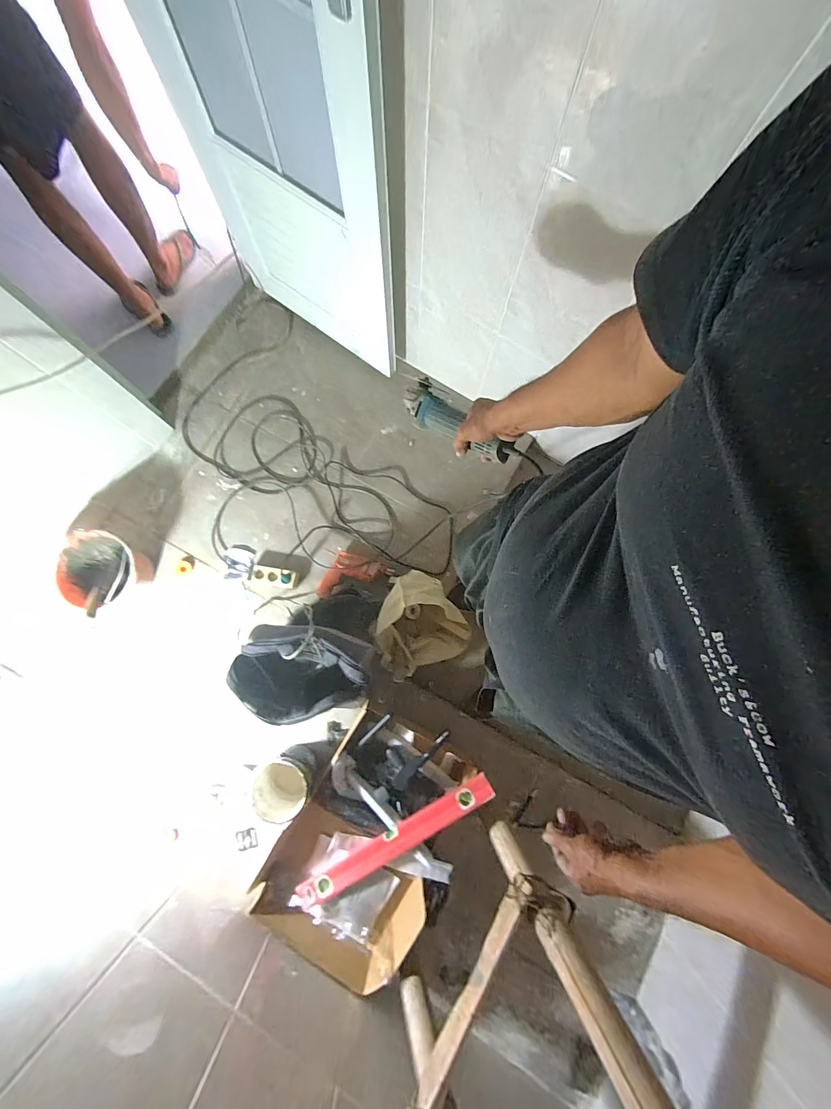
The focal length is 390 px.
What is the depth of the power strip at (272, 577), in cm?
129.3
